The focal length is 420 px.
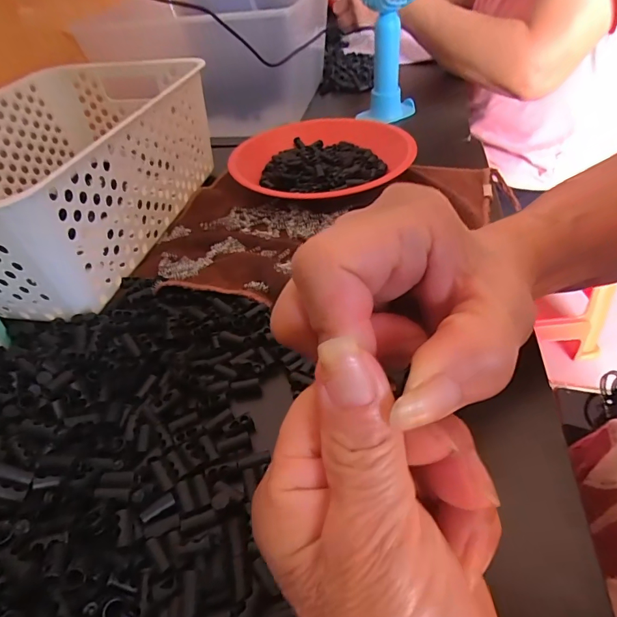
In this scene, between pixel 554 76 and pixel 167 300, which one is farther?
pixel 554 76

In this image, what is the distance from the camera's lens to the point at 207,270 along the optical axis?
0.349 metres

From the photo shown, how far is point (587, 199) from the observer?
232 mm

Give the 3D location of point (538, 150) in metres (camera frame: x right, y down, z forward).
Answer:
(0.430, -0.296, 0.800)

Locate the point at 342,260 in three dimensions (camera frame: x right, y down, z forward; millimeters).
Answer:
(10, -14, 122)

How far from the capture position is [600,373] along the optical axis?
72.5 centimetres

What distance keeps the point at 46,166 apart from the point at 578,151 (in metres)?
0.839

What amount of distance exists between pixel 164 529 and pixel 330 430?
5.54 inches

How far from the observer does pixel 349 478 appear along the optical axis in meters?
0.114

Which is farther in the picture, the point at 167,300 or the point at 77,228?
the point at 77,228

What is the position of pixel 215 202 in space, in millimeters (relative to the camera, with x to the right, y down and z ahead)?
(-98, -111, 447)

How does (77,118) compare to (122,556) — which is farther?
(77,118)

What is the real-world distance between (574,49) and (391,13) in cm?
28.7

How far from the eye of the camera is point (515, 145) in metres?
0.828

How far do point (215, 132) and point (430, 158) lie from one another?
411 millimetres

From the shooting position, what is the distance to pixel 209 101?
688mm

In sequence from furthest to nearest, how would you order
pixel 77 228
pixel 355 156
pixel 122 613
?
1. pixel 355 156
2. pixel 77 228
3. pixel 122 613

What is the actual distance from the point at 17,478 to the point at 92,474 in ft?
0.112

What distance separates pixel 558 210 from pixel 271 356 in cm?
18.7

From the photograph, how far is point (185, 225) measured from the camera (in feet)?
1.384

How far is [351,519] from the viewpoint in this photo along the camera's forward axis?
4.34 inches

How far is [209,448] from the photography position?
23.8 centimetres

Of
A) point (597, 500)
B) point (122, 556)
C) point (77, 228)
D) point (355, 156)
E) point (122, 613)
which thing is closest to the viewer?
point (122, 613)
